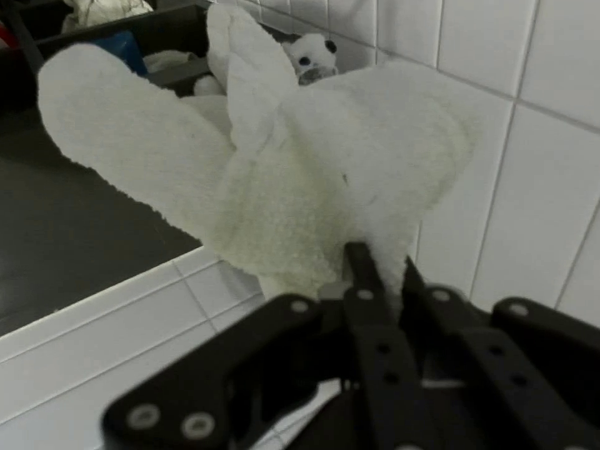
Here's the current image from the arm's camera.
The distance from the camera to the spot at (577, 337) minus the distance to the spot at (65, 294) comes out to -392 mm.
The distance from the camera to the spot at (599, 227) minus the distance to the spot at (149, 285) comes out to -225 mm.
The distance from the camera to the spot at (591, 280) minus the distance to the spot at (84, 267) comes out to -173 mm.
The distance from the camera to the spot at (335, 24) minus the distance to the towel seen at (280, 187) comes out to 291 mm.
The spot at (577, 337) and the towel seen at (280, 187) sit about 100 mm from each other.
